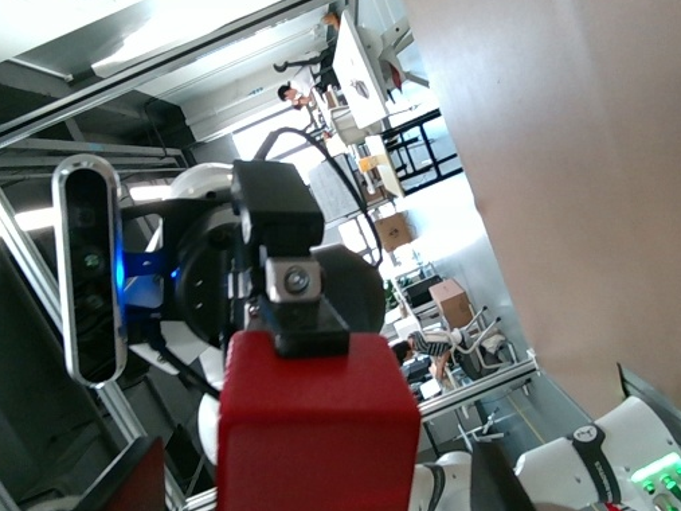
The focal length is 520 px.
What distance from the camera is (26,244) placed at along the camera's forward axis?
1.380 metres

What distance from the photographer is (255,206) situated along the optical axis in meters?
0.215

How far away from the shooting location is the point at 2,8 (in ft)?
8.405

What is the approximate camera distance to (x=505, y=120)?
0.940 meters

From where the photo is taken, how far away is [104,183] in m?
0.251

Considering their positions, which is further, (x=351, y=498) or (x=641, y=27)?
(x=641, y=27)

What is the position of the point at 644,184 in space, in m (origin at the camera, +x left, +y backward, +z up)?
(-0.357, -0.597, 0.083)

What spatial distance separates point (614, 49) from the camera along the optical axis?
1.801 feet

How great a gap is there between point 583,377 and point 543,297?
190mm

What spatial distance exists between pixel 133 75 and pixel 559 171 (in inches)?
38.80

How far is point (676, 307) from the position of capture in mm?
636

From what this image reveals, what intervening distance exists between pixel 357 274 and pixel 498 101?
0.727m

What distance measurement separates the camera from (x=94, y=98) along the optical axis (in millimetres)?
1262

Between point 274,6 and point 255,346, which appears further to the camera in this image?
point 274,6

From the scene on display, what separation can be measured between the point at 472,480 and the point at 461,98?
109.5 centimetres

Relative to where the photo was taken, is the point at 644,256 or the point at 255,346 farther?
the point at 644,256

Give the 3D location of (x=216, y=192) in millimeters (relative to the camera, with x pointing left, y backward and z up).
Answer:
(68, -289, 34)

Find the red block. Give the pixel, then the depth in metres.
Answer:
(313, 457), 0.149 metres
